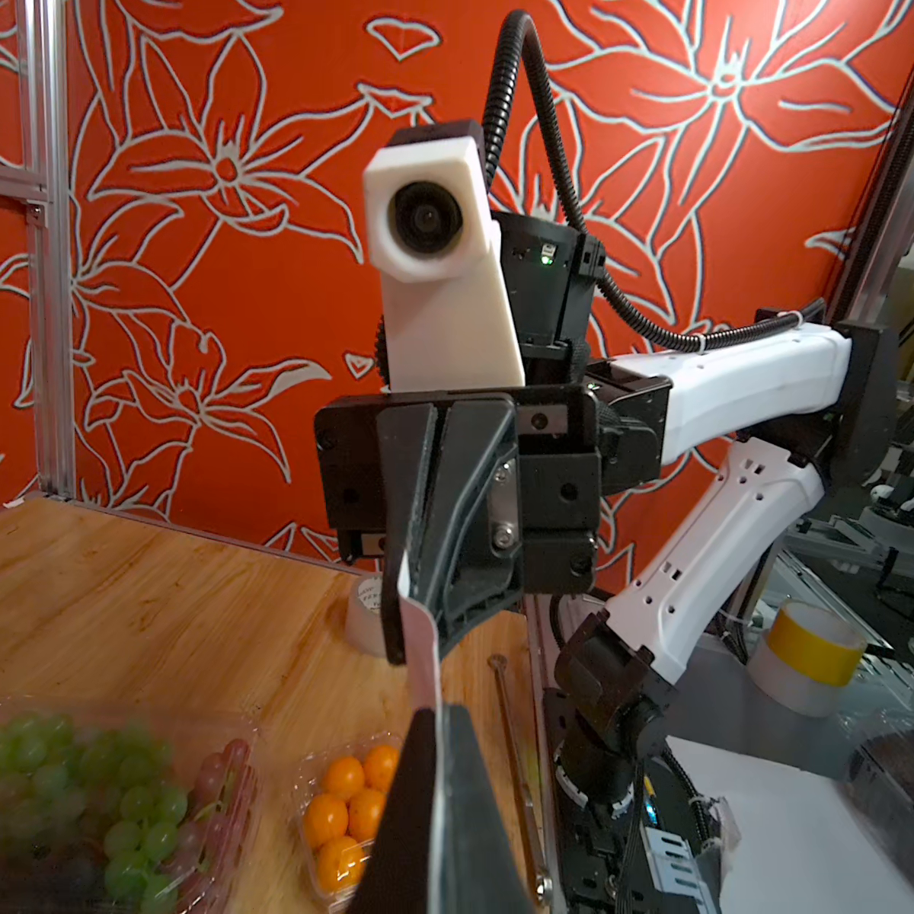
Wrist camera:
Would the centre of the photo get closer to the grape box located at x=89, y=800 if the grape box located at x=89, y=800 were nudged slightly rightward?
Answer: yes
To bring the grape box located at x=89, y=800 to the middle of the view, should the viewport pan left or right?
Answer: left
